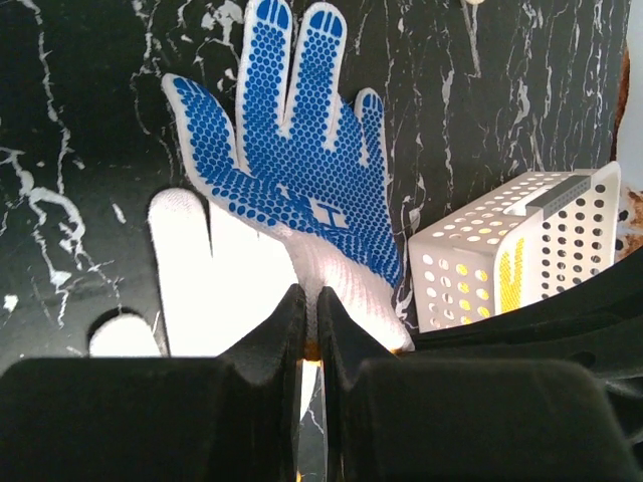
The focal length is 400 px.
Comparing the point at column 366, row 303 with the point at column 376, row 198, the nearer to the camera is the point at column 366, row 303.
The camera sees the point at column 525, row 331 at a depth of 15 centimeters.
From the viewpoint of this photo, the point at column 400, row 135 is 30 centimeters away.
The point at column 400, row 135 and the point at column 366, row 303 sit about 18 centimeters from each other.
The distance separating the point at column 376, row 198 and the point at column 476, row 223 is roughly 12 centimeters.
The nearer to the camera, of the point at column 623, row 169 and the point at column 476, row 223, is the point at column 476, row 223.
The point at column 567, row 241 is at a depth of 41 centimeters.
